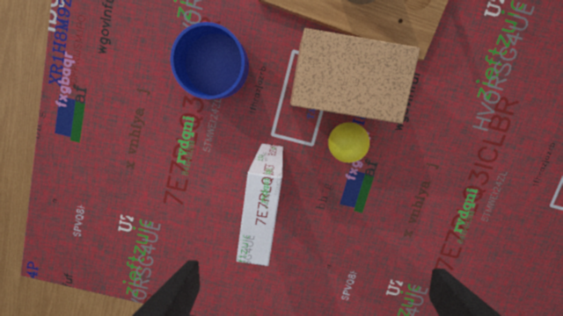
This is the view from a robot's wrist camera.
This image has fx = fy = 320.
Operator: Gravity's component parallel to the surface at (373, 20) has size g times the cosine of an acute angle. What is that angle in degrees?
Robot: 90
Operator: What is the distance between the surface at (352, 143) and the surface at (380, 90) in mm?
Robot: 60
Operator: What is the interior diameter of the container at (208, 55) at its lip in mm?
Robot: 61
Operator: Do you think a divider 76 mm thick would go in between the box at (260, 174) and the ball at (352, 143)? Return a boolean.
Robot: False
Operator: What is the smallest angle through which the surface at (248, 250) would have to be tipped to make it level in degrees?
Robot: 0
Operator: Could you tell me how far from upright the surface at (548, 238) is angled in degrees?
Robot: 90
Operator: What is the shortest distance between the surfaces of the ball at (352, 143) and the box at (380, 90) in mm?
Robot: 8
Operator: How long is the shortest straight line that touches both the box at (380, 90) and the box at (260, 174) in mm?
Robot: 45
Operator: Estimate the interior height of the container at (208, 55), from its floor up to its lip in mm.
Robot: 36
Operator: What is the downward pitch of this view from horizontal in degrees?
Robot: 79
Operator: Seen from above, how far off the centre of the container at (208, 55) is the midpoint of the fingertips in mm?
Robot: 133
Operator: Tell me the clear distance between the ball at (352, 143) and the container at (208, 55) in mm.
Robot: 100
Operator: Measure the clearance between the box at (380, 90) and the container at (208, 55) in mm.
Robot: 47
